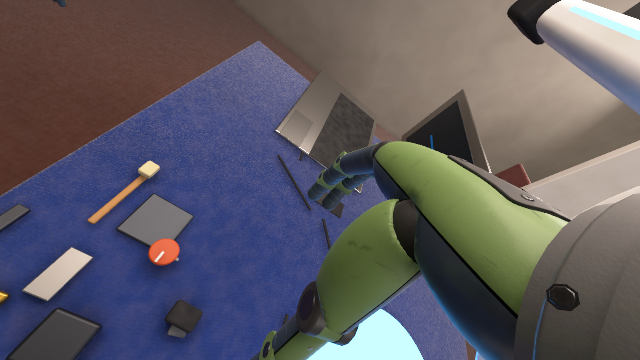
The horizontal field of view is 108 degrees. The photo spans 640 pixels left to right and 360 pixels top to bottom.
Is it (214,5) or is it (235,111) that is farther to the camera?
(214,5)

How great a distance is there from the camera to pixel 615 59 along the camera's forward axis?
1.884 ft

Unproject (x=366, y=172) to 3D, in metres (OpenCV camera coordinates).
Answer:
(0.030, -0.005, 0.151)

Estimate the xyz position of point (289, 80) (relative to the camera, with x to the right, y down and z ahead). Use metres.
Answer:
(-0.173, -0.565, 1.336)

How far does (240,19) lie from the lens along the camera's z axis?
2697 mm

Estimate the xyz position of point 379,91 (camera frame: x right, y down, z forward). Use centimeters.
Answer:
(76.3, -113.5, 301.5)

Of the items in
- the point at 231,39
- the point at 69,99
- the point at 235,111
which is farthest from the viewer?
the point at 231,39

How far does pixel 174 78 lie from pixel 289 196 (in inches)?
61.86

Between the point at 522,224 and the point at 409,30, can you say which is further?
the point at 409,30

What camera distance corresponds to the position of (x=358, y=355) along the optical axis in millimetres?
751

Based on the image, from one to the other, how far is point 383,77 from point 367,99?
34.1 cm

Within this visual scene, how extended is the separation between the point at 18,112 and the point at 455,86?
3543 mm

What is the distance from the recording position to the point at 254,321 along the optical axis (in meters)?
0.667

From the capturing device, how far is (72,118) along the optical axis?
131.1 centimetres

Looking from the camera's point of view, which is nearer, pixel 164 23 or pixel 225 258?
pixel 225 258

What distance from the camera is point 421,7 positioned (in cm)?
233.6

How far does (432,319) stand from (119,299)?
3.754 feet

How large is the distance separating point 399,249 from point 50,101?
1.990 m

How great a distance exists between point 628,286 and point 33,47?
231.9cm

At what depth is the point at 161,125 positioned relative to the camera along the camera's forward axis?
0.795 m

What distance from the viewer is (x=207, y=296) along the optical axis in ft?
2.082

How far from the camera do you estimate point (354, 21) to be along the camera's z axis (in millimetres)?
2574

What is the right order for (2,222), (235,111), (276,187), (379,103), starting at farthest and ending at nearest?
(379,103) → (235,111) → (276,187) → (2,222)
